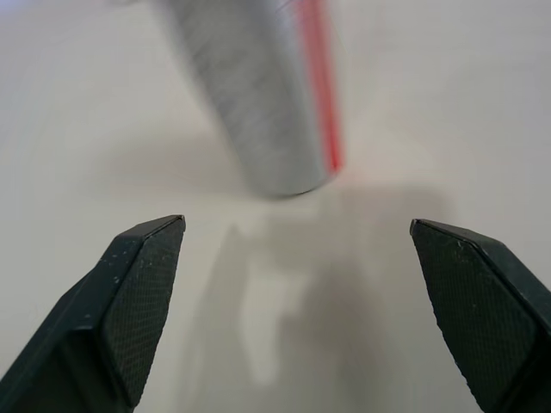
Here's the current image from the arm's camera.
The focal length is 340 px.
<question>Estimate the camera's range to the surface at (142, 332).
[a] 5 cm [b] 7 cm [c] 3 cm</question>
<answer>[b]</answer>
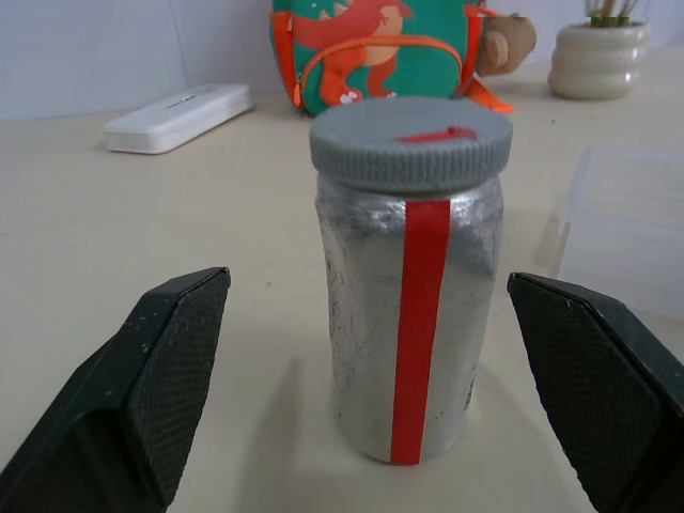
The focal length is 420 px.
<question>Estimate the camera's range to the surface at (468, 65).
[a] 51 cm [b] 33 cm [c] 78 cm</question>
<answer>[a]</answer>
